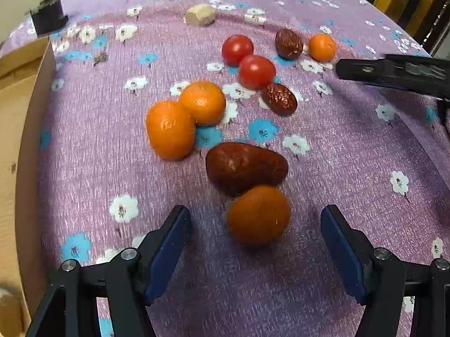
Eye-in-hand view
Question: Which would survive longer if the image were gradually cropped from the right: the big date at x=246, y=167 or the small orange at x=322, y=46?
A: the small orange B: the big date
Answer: B

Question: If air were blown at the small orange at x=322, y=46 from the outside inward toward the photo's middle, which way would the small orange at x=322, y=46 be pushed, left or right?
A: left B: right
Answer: A

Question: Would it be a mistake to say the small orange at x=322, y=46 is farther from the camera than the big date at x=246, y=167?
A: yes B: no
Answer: B

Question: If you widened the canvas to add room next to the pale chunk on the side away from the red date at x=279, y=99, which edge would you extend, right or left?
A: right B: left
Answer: B

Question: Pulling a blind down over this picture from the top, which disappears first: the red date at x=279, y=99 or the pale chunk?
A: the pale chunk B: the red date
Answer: A

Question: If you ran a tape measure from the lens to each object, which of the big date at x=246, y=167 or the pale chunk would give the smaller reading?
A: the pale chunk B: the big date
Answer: B

